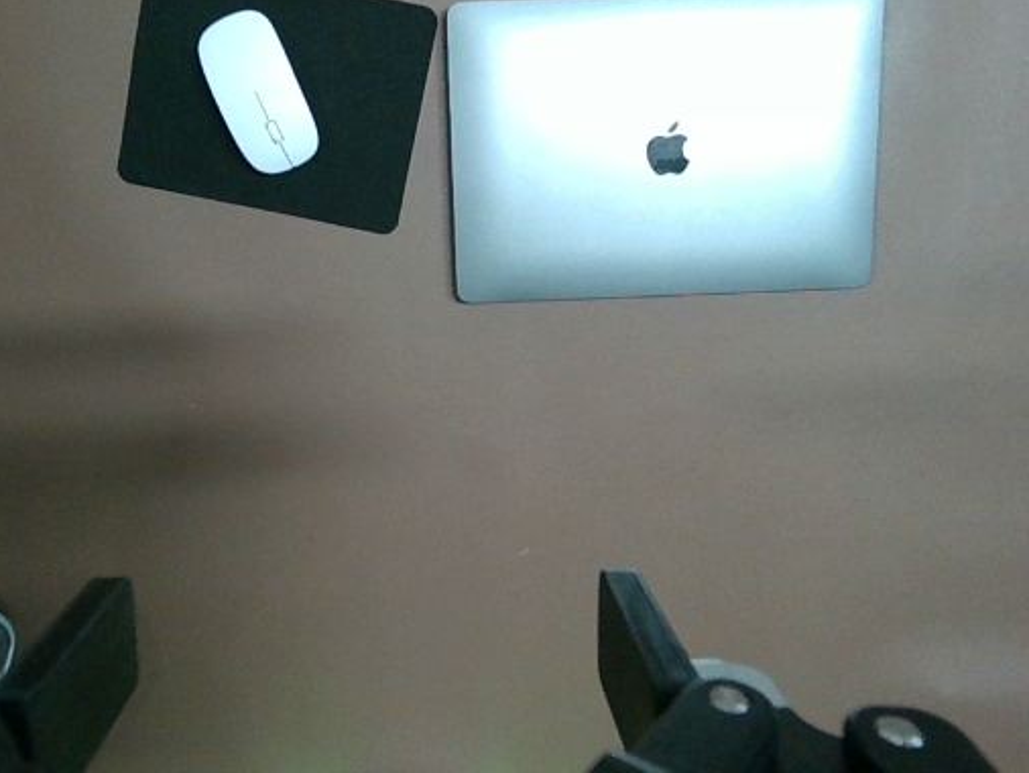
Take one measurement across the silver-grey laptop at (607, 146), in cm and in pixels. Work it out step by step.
Physical size: about 30.0 cm
Opposite edges: (453, 152), (876, 136)
Apparent size = sqrt((876 - 453)^2 + (152 - 136)^2) = 423 px
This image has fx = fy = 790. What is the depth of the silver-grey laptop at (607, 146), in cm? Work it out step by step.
Distance = focal length * physical size / apparent size = 790 * 30.0 / 423 = 56.0 cm
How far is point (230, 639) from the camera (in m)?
0.626
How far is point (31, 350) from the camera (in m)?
0.590
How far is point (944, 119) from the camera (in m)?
0.556
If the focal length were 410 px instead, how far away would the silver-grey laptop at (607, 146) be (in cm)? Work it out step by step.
Distance = focal length * physical size / apparent size = 410 * 30.0 / 423 = 29.1 cm
